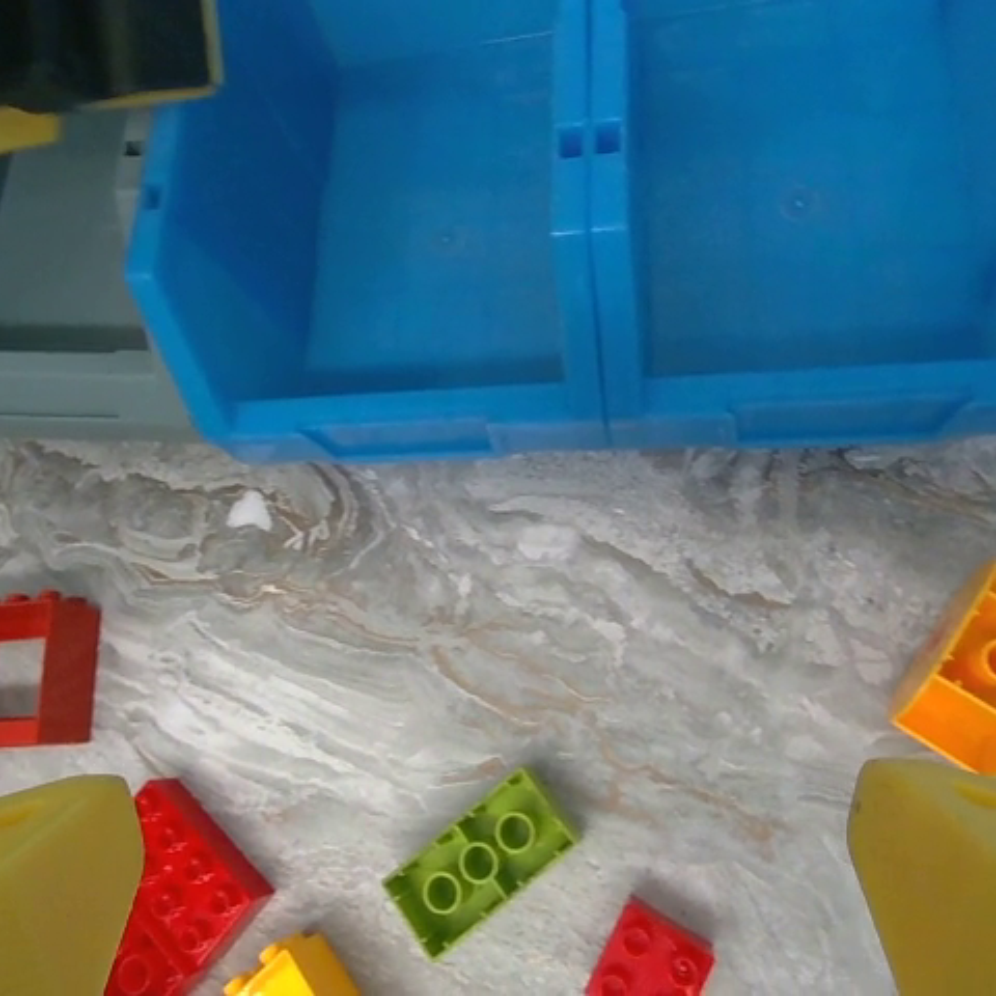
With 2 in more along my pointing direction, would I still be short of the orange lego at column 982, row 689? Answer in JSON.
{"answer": true}
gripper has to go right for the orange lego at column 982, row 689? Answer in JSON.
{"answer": true}
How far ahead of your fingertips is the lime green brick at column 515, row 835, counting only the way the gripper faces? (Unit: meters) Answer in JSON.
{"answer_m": 0.132}
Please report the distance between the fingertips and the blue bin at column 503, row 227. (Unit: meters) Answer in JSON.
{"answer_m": 0.315}
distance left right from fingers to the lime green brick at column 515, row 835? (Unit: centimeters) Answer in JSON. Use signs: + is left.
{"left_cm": -1.0}
